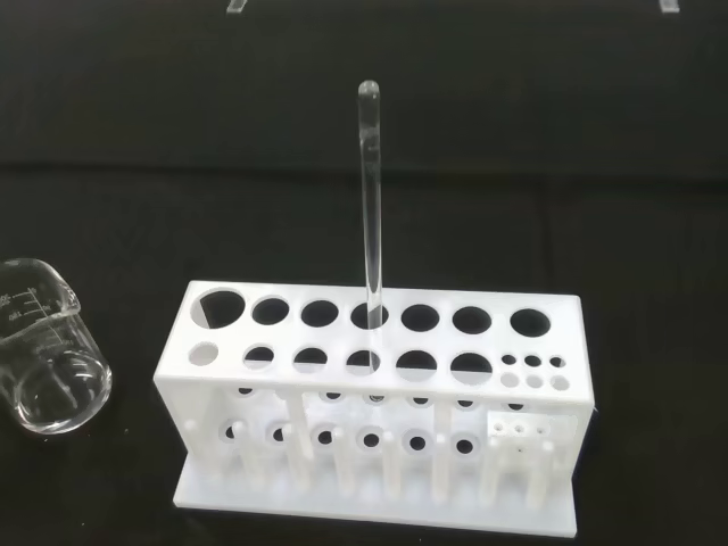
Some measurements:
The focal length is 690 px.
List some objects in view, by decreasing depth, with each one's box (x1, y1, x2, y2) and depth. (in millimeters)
- clear glass beaker: [0, 258, 111, 435]; 469 mm
- white test tube rack: [155, 281, 594, 537]; 437 mm
- glass stirring rod: [358, 81, 383, 371]; 258 mm

